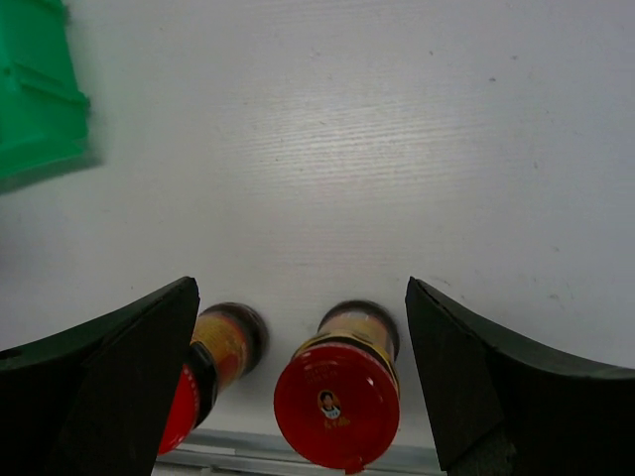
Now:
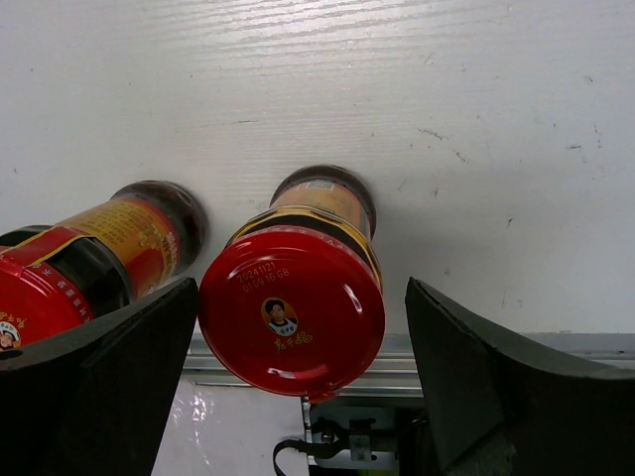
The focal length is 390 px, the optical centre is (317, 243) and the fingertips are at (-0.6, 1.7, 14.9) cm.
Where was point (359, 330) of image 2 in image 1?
[381, 418]
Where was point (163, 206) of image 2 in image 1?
[239, 323]
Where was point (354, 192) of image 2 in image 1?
[383, 322]
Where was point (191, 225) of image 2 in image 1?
[257, 339]
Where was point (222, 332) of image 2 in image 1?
[289, 415]
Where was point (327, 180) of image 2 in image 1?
[363, 312]
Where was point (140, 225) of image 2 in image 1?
[226, 336]
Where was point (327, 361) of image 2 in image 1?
[359, 440]
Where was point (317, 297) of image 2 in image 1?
[355, 392]
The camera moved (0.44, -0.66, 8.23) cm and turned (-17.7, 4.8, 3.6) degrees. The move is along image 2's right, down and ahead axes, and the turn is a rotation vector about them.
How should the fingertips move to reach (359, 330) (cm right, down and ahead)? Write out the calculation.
Same point in image 1: (381, 418)
Lens distortion: small
Corrected for the turn = (381, 418) rotated by (17.7, -4.8, -3.6) degrees = (350, 283)
Shift in y = 283 − 330 = -47 px
Pixels from centre = 283 − 243 = 40 px
Depth = (focal length × move down − pixels from centre × move ahead) / shift = (390 × (-0.66) − 40 × 8.23) / (-47) = (-257.4 − 329.2) / (-47) = -586.6 / (-47) = 12.5 cm
Right of the camera = (x − centre x) × depth / focal length = (359 − 317) × 12.5 / 390 = 1.3 cm
Down from the camera = (y − centre y) × depth / focal length = (330 − 243) × 12.5 / 390 = 2.8 cm
Offset = (right, down, depth) − fingertips = (1.3, 2.8, 12.5) − (-0.6, 1.7, 14.9) = (1.9, 1.1, -2.4) cm
If I closed now, would that point be between the fingertips? maybe
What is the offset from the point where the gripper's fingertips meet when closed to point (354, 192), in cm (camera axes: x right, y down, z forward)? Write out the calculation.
Same point in image 1: (383, 322)
Lens distortion: small
Corrected for the turn = (383, 322) rotated by (17.7, -4.8, -3.6) degrees = (350, 197)
Shift in y = 197 − 192 = 5 px, too small to triangulate
Depth ≈ 21.5 cm
Right of the camera = (x − centre x) × depth / focal length = (354 − 317) × 21.5 / 390 = 2.0 cm
Down from the camera = (y − centre y) × depth / focal length = (192 − 243) × 21.5 / 390 = -2.8 cm
Offset = (right, down, depth) − fingertips = (2.0, -2.8, 21.5) − (-0.6, 1.7, 14.9) = (2.6, -4.5, 6.6) cm
If I closed now, would that point be between the fingertips? no
